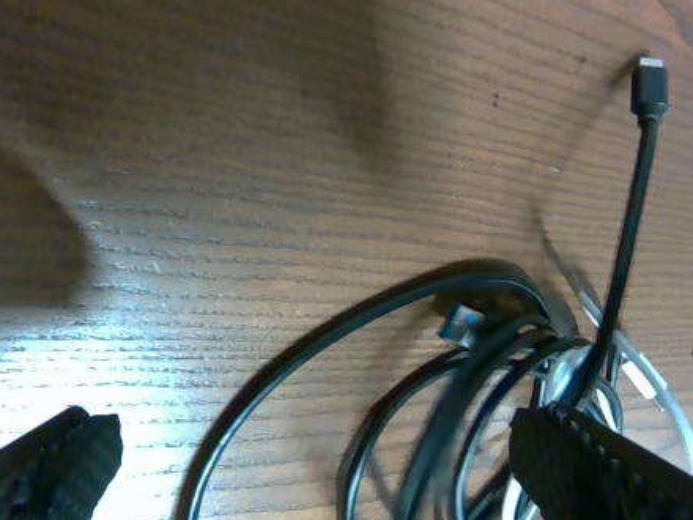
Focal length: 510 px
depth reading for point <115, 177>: 107 mm.
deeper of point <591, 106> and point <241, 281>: Point <591, 106>.
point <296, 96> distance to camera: 123 mm.
